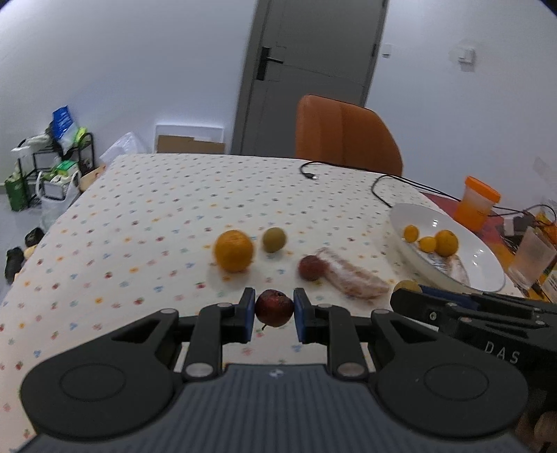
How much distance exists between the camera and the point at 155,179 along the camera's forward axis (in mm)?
372

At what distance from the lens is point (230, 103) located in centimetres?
150.0

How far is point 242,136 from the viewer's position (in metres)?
1.635

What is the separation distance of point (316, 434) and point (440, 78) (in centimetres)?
147.7

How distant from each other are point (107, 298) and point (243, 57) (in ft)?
5.362

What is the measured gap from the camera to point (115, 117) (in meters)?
1.347

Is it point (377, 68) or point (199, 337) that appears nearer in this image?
point (199, 337)

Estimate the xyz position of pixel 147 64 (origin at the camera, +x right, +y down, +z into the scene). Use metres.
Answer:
(-0.800, -1.045, 1.219)

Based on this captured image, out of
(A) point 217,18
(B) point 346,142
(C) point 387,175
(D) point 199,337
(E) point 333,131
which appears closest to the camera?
(D) point 199,337

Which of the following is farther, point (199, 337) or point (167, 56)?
point (167, 56)

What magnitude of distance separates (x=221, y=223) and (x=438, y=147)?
1208 mm

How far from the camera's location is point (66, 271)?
0.610ft

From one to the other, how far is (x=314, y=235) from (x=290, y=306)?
20.1 cm

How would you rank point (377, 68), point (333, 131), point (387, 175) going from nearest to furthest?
point (387, 175), point (333, 131), point (377, 68)

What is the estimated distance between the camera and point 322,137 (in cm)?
66.4

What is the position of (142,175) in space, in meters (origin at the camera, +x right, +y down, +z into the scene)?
(-0.220, -0.095, 0.378)

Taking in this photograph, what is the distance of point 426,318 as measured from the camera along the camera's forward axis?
0.131 metres

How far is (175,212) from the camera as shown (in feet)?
1.007

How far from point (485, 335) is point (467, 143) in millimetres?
1171

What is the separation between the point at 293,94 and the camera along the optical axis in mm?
1538

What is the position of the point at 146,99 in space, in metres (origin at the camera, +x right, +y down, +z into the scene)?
(-0.827, -0.849, 1.350)

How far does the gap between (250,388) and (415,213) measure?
0.405 m

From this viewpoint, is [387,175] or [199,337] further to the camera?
[387,175]
